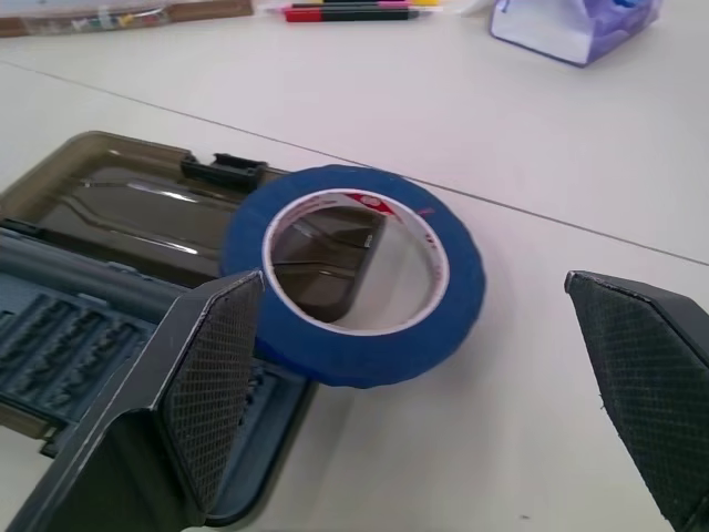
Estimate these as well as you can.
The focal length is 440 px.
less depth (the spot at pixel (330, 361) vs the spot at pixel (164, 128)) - The spot at pixel (330, 361).
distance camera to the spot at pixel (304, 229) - 0.229 m.
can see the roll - Yes.
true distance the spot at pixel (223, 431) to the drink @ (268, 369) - No drink in view.
